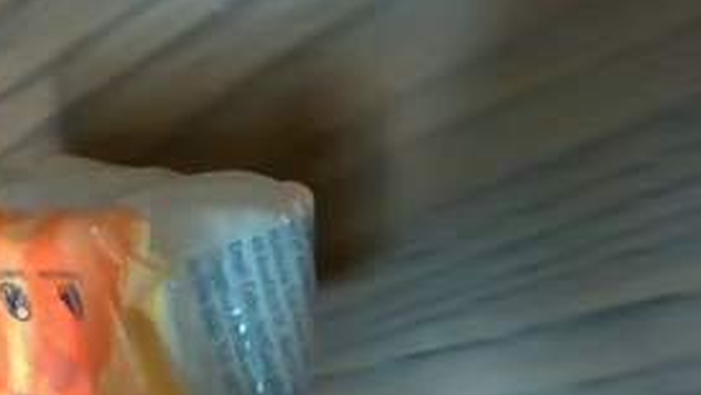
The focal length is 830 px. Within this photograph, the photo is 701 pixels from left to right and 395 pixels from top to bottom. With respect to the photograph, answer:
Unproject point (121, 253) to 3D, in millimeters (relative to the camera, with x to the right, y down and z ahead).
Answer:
(-22, 5, 77)

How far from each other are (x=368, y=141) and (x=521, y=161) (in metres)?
0.021

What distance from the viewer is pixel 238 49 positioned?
0.399 ft

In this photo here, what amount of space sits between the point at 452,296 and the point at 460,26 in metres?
0.042

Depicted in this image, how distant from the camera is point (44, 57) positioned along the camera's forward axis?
12.7 centimetres

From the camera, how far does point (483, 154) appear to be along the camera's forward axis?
0.123 m

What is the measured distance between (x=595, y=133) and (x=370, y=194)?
32 millimetres

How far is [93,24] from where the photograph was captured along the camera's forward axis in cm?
12.3

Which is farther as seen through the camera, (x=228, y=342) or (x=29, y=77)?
(x=29, y=77)

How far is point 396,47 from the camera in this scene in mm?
119

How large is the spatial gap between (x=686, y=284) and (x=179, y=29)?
81 mm

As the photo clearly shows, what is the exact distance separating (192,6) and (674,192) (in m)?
0.071

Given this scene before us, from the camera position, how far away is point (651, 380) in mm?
134

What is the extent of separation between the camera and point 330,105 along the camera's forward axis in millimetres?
123

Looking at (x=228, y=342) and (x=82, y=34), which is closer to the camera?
(x=228, y=342)

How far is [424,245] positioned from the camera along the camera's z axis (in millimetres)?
130

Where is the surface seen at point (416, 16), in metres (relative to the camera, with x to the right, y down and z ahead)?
(0.008, -0.024, 0.117)

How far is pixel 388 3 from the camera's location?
11.6cm

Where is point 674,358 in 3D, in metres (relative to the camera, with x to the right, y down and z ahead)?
(0.048, 0.024, 0.132)

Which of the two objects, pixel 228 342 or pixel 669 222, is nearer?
pixel 228 342
